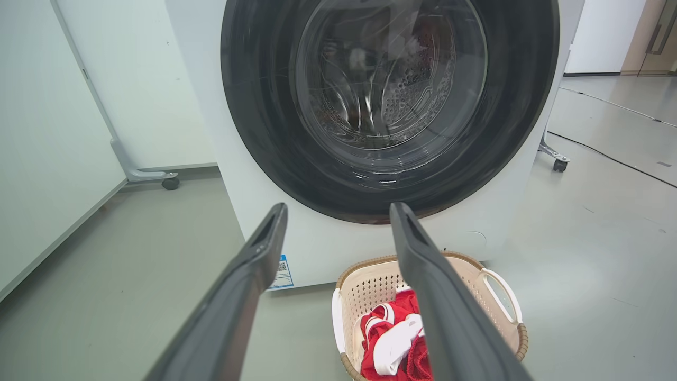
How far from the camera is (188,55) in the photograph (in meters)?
0.355

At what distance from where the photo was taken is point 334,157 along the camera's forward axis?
1.524 feet

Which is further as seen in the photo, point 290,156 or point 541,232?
point 541,232

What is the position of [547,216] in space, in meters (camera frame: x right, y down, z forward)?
(0.746, 0.051, 0.901)

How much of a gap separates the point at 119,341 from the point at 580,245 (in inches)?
50.86

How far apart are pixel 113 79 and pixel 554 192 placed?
74.73 inches

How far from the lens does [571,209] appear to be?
93.3cm

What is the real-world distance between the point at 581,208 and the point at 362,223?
96.9 cm

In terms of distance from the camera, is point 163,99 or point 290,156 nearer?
point 290,156

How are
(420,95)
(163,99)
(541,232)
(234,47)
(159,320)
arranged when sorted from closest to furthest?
(234,47) < (420,95) < (159,320) < (541,232) < (163,99)

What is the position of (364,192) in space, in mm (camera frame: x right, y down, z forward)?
(46, -18, 481)

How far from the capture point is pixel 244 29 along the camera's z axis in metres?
0.321

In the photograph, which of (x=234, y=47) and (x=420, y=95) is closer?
(x=234, y=47)

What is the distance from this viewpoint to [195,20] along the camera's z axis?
328mm

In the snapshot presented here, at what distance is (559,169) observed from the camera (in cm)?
114.4

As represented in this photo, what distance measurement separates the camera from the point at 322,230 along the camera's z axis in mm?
540

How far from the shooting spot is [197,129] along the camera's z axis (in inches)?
46.47

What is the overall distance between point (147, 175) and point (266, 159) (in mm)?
1199

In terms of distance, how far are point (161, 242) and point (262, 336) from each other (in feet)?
1.761

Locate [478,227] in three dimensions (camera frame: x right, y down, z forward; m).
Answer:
(0.321, 0.058, 0.587)

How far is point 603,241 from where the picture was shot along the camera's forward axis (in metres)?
0.787

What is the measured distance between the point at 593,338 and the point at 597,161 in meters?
1.128

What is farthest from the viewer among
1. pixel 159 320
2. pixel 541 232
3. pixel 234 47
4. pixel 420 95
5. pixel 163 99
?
pixel 163 99
